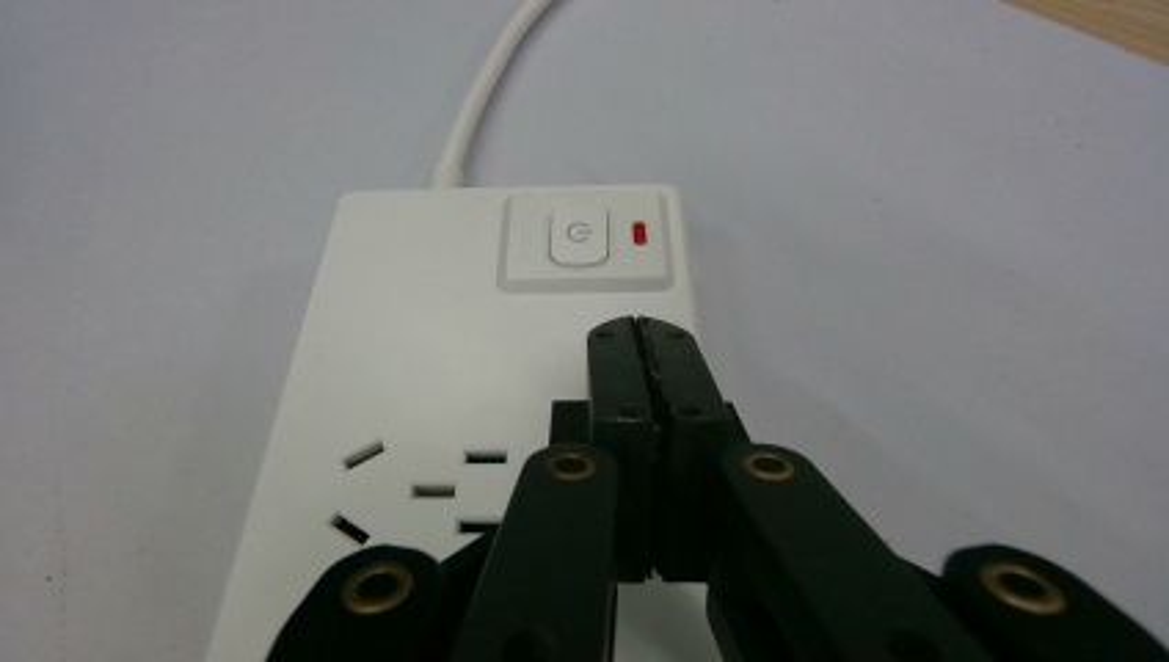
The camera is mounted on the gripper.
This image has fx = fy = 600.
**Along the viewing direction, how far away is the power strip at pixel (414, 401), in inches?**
4.6 inches

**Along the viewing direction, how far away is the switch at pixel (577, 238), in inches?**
5.3 inches

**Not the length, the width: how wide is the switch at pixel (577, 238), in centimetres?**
1.3 centimetres

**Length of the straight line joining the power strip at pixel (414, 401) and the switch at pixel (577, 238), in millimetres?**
50 millimetres

